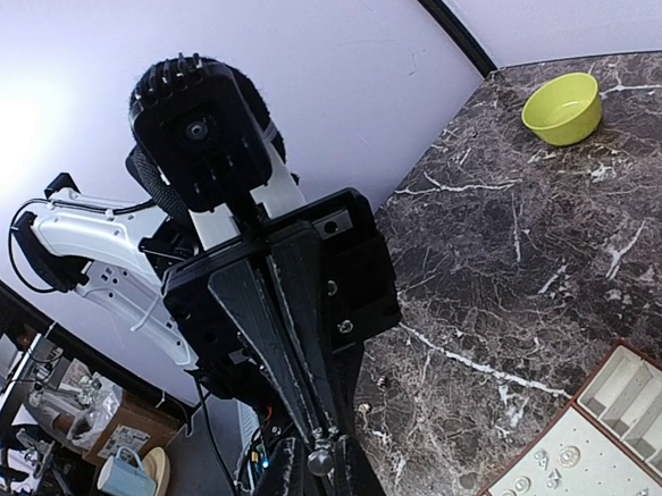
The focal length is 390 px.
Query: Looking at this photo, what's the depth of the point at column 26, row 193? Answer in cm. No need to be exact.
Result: 56
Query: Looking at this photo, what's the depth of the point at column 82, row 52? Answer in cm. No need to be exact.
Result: 53
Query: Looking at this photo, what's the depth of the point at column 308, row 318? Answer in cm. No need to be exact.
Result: 13
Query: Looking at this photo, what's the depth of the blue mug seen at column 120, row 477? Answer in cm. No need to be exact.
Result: 59
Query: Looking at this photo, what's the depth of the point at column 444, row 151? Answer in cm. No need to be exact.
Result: 67
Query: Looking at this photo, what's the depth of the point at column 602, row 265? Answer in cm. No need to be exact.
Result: 30
